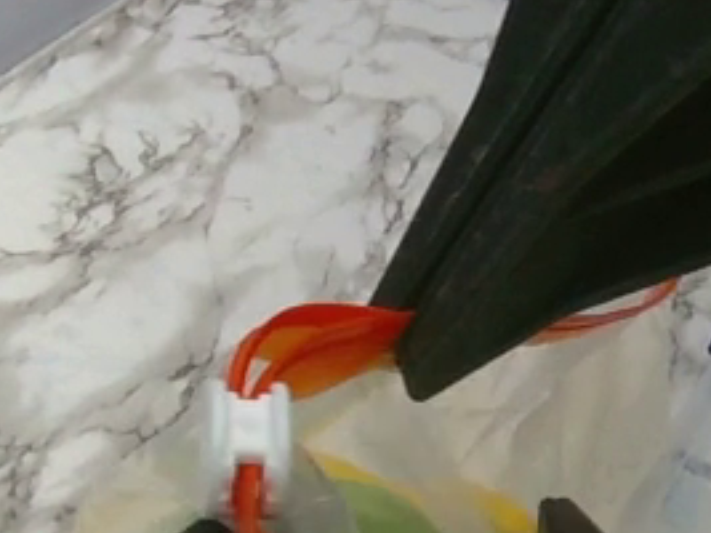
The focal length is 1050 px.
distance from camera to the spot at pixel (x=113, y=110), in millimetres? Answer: 614 millimetres
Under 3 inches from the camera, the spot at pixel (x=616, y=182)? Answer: no
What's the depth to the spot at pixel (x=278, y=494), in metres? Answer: 0.128 metres
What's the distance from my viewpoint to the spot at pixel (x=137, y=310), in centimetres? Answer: 49.9 centimetres
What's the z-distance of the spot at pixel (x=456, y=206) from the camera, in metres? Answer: 0.146 metres
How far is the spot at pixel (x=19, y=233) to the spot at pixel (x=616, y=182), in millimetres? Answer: 431 millimetres
